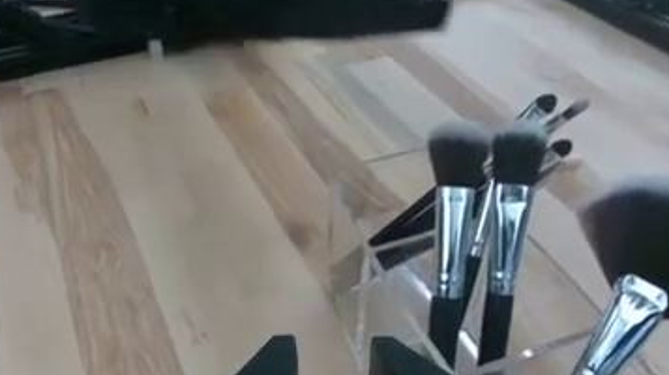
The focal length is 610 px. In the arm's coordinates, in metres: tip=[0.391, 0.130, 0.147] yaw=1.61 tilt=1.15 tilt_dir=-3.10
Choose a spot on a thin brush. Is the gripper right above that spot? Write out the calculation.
Thin brush: pixel (521, 149)
Spot straight below the gripper: below the picture
Gap right in the picture ~ 0.082 m
Gap up in the picture ~ 0.127 m
Picture right, in the arm's axes = (cos(yaw), sin(yaw)) = (cos(1.61), sin(1.61)) = (-0.039, 0.999)
Picture up, in the arm's axes = (-sin(yaw), cos(yaw)) = (-0.999, -0.039)
Move = gap right * picture right + gap up * picture up = 0.082 * (-0.039, 0.999) + 0.127 * (-0.999, -0.039) = (-0.130, 0.077) m
New position = tip + move = (0.391, 0.130) + (-0.130, 0.077) = (0.261, 0.207) m
Length of the move = sqrt((-0.130)**2 + 0.077**2) = 0.151 m
Lined up (within 0.02 m)? 0.151 >= 0.02, so no
